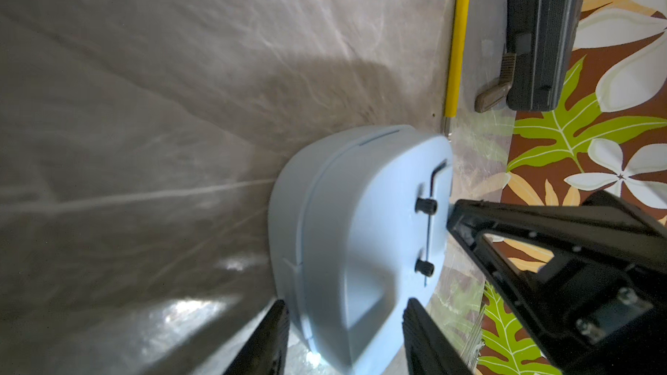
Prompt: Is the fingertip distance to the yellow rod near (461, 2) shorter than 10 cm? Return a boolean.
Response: false

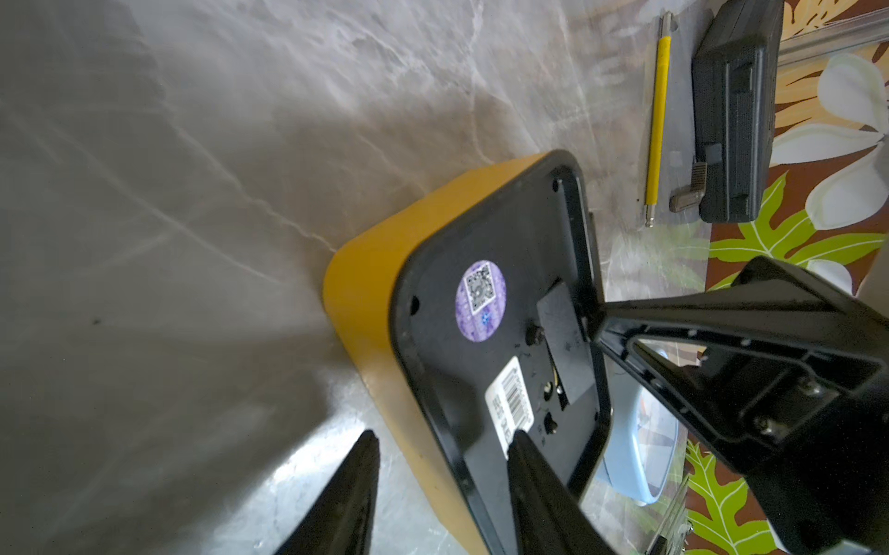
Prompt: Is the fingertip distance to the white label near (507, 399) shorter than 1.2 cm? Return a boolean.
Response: false

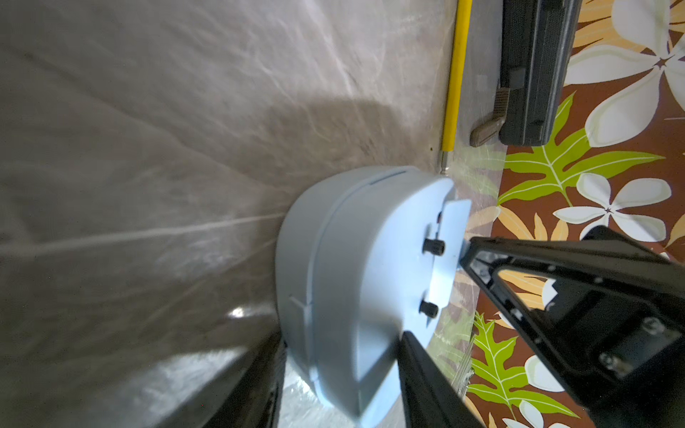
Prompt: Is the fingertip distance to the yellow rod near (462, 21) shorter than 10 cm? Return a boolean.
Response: false

